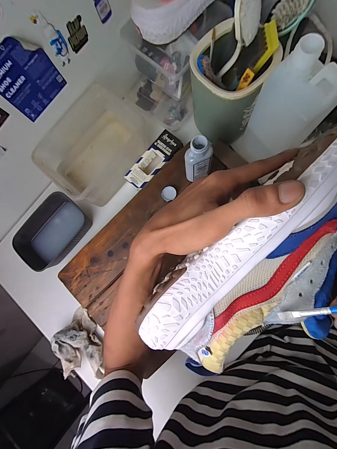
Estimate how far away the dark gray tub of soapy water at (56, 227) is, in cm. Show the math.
Opposite edges: (77, 205), (24, 262)
Real size ≈ 18.4 cm
Apparent size = √((77 - 24)² + (262 - 205)²) = 78 px
Focal length ≈ 190 px
Distance from the camera = focal length × real size / apparent size = 190 × 18.4 / 78 = 44.8 cm
